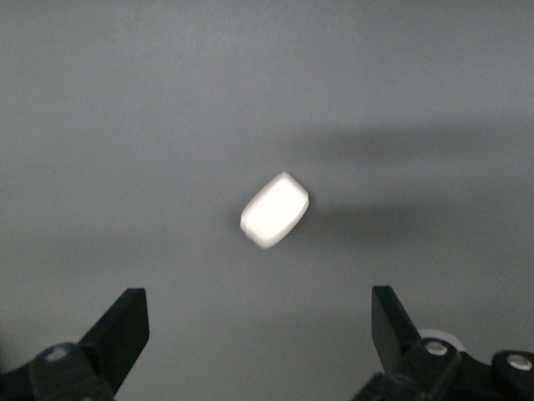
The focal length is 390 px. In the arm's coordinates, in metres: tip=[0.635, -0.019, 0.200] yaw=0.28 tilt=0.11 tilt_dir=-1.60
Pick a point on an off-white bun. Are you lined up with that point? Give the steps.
Off-white bun: pixel (275, 209)
Spot straight below the gripper: (280, 195)
Error right in the image ~ -0.005 m
Error up in the image ~ -0.012 m
Image right, in the arm's axes = (cos(yaw), sin(yaw)) = (cos(0.28), sin(0.28)) = (0.961, 0.276)
Image up, in the arm's axes = (-sin(yaw), cos(yaw)) = (-0.276, 0.961)
Move = error right * image right + error up * image up = -0.005 * (0.961, 0.276) + (-0.012) * (-0.276, 0.961) = (-0.001, -0.013) m
Goal = tip + move = (0.635, -0.019) + (-0.001, -0.013) = (0.634, -0.032) m
Length of the move = sqrt((-0.001)**2 + (-0.013)**2) = 0.013 m
Lined up (within 0.02 m)? 0.013 < 0.02, so yes
